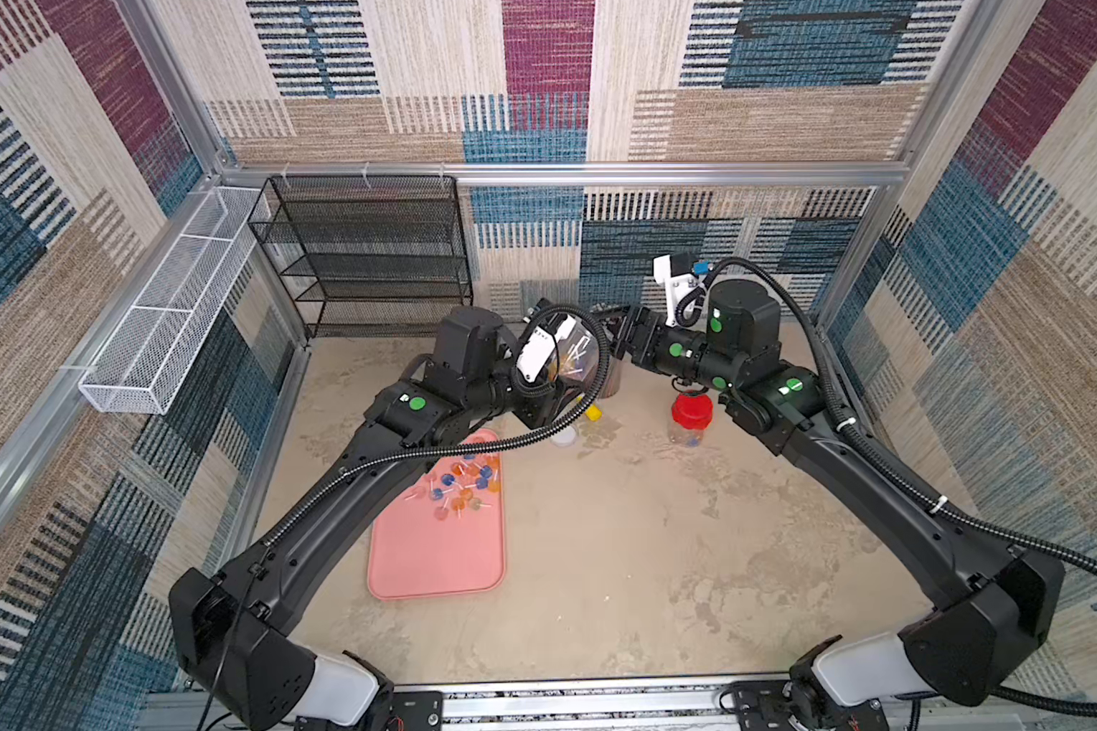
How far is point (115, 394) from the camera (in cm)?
68.8
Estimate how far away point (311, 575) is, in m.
0.44
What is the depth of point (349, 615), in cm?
84.1
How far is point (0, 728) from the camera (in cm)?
56.8
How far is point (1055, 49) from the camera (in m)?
0.69
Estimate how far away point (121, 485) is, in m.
0.74
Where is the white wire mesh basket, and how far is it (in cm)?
(138, 368), 71.4 cm
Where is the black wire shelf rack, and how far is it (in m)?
(346, 250), 1.106 m
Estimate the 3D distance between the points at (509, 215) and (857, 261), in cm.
72.1
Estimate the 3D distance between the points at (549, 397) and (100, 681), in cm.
68.6
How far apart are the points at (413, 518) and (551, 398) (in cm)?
44.3
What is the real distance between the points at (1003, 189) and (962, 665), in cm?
68.5
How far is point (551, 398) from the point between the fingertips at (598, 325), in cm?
13.6
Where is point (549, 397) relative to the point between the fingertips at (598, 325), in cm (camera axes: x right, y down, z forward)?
-6.5, 9.2, -8.0
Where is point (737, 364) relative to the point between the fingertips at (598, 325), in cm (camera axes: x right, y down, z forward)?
12.2, 5.5, -17.0
